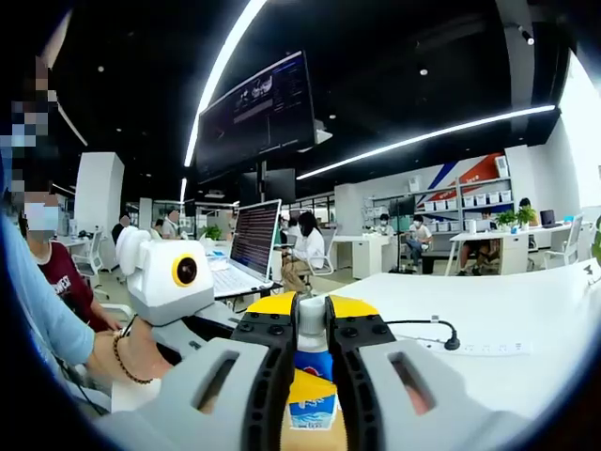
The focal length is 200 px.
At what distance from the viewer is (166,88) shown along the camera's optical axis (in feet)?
6.32

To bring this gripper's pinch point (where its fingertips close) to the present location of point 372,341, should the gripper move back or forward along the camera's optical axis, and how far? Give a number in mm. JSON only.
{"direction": "back", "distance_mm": 68}

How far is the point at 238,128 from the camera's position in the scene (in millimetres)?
664

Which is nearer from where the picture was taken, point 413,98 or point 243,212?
point 243,212

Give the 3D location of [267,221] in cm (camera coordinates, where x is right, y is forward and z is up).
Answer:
(-13.3, 61.8, -3.5)

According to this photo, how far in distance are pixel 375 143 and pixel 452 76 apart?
7.692ft

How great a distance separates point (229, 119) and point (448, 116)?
12.298 feet

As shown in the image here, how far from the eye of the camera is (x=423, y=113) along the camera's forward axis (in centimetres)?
276.9

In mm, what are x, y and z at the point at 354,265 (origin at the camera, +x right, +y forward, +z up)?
(835, 3538, -1024)

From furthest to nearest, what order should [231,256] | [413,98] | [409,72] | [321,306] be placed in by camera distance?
[413,98]
[409,72]
[231,256]
[321,306]

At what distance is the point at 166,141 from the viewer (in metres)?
3.22

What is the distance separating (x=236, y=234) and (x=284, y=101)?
0.56 metres

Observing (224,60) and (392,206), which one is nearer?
(224,60)

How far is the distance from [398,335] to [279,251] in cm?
213.0

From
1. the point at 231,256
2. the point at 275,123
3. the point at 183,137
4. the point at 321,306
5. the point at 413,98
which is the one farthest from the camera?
the point at 183,137

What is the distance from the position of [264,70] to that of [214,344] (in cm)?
79.9

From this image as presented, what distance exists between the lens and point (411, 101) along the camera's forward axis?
2509 mm

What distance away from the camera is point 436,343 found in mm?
301

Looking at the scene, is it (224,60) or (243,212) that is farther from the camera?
(224,60)

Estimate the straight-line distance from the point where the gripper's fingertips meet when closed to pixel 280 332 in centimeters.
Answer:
6.5

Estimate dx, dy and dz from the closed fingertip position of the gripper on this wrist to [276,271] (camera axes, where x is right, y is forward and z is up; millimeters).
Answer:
(-389, 2064, -642)

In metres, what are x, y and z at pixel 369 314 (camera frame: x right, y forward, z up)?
(0.027, 0.079, -0.048)

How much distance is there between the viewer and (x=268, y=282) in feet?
1.77

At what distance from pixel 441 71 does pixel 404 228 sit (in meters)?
2.94

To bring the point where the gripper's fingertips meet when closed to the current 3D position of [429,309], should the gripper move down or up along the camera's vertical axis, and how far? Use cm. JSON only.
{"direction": "down", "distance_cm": 25.4}

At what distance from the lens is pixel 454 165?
4144 millimetres

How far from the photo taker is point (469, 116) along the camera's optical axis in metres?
2.51
